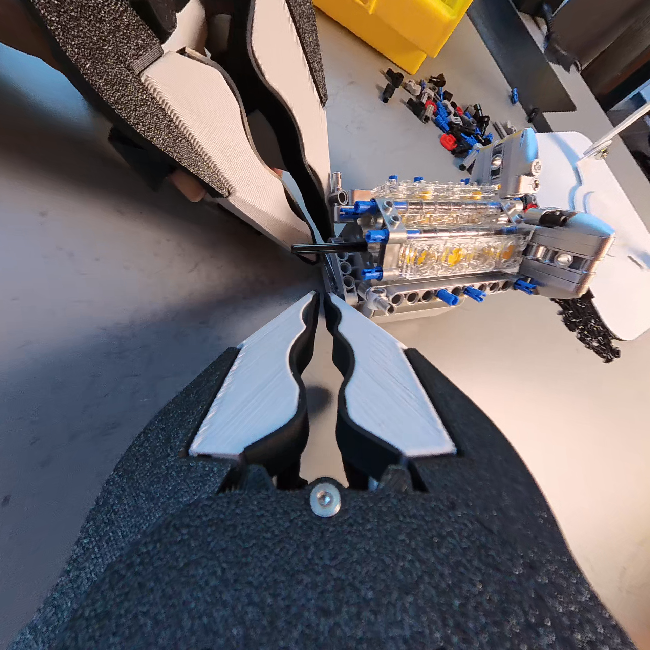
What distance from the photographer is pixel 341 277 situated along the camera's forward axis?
0.139 metres

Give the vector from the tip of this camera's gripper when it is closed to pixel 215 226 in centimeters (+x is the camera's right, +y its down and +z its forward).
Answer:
(-6.4, -4.3, 0.6)

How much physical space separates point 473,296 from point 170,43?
154 mm

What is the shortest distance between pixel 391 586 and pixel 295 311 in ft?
0.297

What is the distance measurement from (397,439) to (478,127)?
12.57 inches

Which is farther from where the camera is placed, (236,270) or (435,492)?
(236,270)

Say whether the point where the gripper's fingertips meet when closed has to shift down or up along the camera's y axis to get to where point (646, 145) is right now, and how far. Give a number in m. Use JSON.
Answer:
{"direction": "up", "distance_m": 1.446}

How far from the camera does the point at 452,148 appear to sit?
0.801ft

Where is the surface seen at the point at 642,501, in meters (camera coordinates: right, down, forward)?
(0.239, 0.132, 0.205)

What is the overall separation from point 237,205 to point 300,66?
2.50 inches

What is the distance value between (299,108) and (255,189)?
0.041m

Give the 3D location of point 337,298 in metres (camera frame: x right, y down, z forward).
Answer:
(0.006, -0.012, 0.127)

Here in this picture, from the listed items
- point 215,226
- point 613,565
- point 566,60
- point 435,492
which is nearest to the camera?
point 435,492

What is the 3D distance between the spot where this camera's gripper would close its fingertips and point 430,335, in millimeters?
82

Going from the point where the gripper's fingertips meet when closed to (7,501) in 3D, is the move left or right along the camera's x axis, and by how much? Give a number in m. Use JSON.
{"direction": "left", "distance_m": 0.120}

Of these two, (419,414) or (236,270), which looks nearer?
(419,414)

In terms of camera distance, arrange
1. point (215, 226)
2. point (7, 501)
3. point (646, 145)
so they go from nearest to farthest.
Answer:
1. point (7, 501)
2. point (215, 226)
3. point (646, 145)

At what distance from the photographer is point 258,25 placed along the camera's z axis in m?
0.099

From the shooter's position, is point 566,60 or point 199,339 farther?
point 566,60

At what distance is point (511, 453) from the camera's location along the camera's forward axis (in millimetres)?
64

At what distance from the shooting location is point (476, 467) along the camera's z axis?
0.201 feet

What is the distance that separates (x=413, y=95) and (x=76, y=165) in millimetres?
268

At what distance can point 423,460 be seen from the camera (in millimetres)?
63

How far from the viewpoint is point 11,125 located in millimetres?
138

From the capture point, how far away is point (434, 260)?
121 millimetres

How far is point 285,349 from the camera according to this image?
9.5 cm

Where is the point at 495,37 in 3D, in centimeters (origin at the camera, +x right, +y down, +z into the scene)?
(20.6, -34.8, 33.0)
